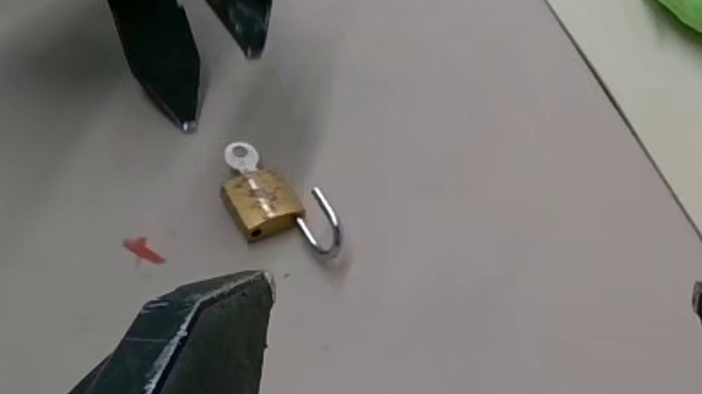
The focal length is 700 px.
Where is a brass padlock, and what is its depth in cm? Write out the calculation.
Location: (262, 204)
Endpoints: (254, 242), (291, 185)
Apparent size = √((291 − 254)² + (242 − 185)²) = 68 px
True size ≈ 2.4 cm
Depth = focal length × true size ÷ apparent size = 700 × 2.4 ÷ 68 = 24.7 cm
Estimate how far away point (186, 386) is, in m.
0.069
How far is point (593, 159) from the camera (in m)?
0.294
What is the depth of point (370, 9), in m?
0.319
